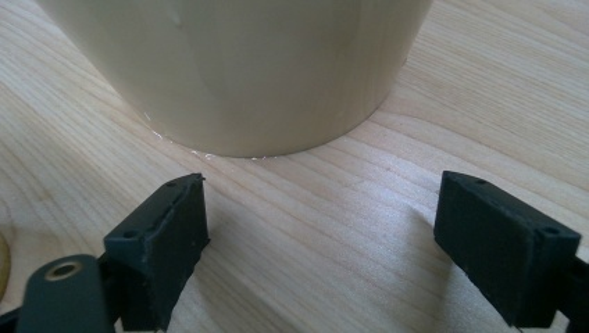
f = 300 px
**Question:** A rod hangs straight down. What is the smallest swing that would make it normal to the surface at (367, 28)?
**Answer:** 87°

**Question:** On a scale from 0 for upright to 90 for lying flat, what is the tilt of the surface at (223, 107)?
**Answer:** 2°

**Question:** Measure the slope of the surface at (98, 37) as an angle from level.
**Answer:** 86°

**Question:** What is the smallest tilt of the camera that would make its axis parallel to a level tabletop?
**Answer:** 61°

